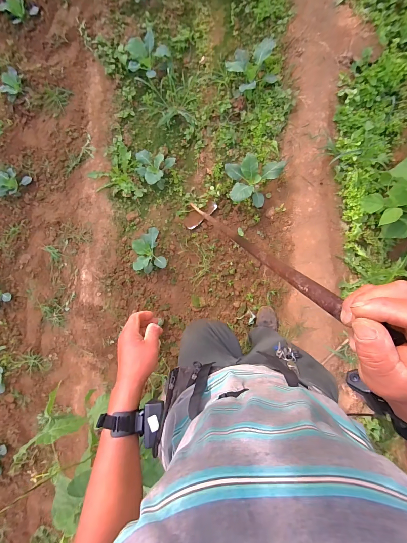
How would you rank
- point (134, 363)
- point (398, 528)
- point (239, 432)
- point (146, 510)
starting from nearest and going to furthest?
point (398, 528) → point (146, 510) → point (239, 432) → point (134, 363)

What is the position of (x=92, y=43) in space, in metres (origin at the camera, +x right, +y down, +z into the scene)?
(-0.701, -1.438, 1.627)

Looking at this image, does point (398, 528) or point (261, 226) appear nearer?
point (398, 528)

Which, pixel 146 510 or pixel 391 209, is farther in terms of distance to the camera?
pixel 391 209

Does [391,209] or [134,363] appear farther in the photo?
[391,209]

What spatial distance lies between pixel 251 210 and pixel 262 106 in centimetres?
60.1

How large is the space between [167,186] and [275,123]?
715 millimetres

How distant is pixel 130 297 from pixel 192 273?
16.64 inches

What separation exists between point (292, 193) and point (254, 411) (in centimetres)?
134.2

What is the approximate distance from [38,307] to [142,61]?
1.69 metres

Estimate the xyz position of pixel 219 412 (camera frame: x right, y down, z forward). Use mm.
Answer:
(23, 195, 359)

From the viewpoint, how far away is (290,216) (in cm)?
143.0

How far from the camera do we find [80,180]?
164.6cm

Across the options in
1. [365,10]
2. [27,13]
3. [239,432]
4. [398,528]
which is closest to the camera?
[398,528]

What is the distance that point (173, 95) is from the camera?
1509 millimetres

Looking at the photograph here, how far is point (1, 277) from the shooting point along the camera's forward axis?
1.71 m

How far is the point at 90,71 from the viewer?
1606 mm

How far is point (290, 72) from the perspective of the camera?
1448 mm

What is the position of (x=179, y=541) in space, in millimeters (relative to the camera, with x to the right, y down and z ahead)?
(-17, 197, 190)

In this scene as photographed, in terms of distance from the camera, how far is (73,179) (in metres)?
1.66

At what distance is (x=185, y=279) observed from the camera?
1563 millimetres

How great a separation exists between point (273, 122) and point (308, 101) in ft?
0.71

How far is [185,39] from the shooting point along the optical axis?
157.8 centimetres
